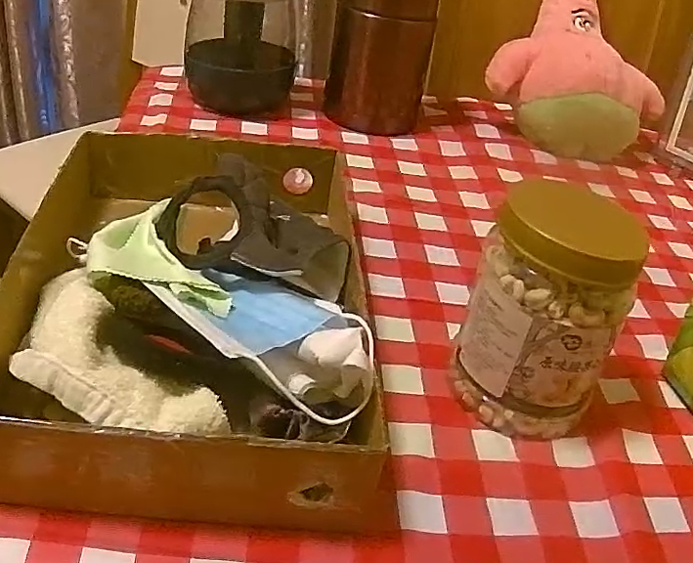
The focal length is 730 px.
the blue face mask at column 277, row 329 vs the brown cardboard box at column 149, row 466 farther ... the blue face mask
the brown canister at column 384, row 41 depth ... 773mm
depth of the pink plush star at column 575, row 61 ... 795mm
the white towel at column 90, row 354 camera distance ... 367mm
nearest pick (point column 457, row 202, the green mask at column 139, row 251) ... the green mask at column 139, row 251
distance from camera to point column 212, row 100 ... 797mm
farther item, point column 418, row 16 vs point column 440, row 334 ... point column 418, row 16
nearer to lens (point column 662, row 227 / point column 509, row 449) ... point column 509, row 449
